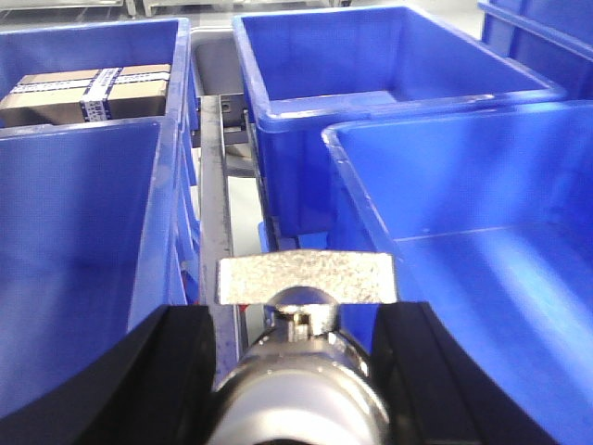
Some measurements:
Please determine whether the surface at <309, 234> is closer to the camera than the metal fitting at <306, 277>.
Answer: no
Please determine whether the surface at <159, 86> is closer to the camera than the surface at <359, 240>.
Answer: no
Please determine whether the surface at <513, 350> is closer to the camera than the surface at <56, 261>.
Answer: yes
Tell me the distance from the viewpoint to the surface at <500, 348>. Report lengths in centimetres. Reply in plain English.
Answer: The surface at <500, 348> lies at roughly 42.3cm from the camera.
